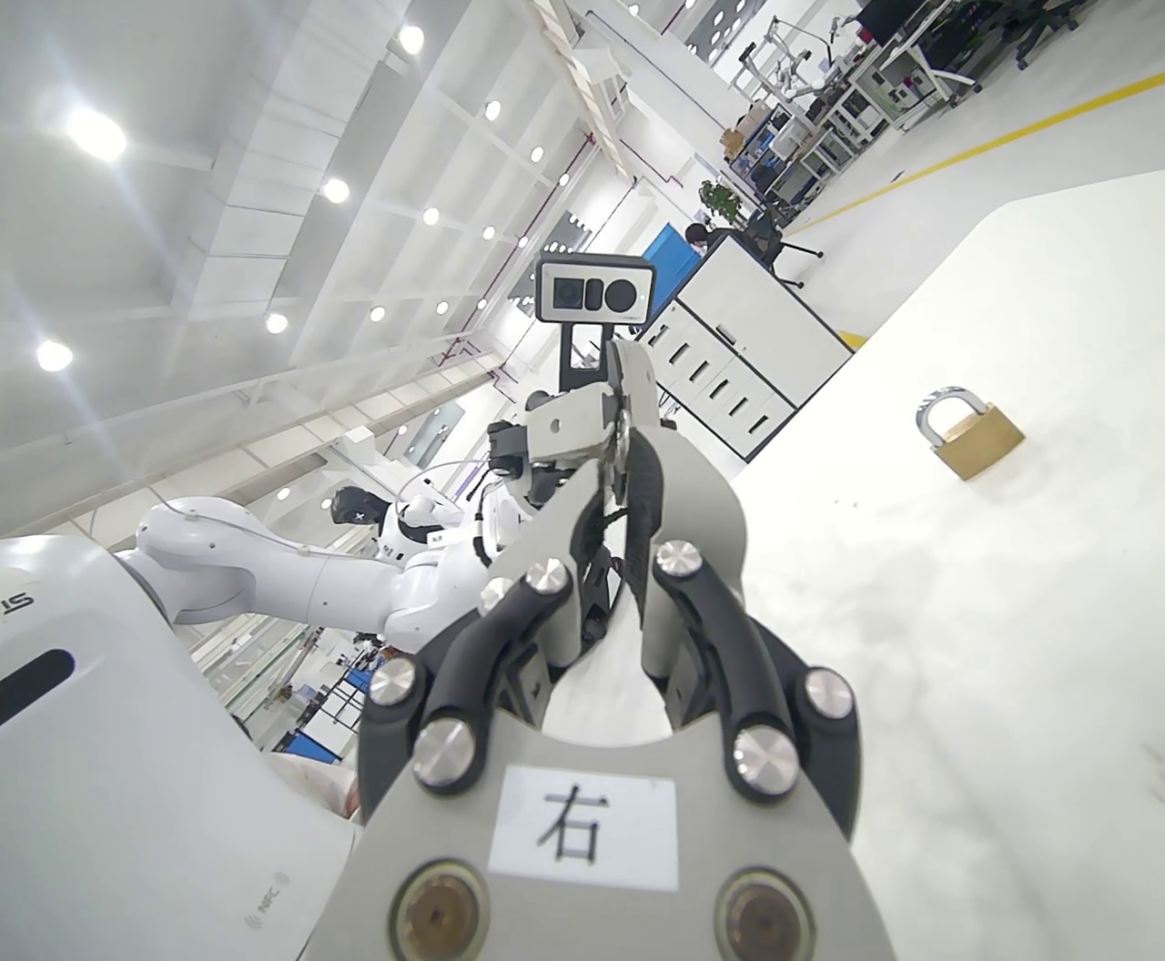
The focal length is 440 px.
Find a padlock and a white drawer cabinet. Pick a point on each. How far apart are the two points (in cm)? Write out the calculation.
Padlock: pixel (969, 434), depth: about 26.7 cm
White drawer cabinet: pixel (729, 353), depth: about 211.3 cm
Difference across the image: about 66.6 cm
Depth difference = 211.3 - 26.7 = 184.6 cm
Straight-line distance = sqrt(difference across the image^2 + depth difference^2) = sqrt(66.6^2 + 184.6^2) = 196.2 cm
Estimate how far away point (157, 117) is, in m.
2.07
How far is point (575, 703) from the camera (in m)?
0.59
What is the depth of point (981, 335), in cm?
35.0
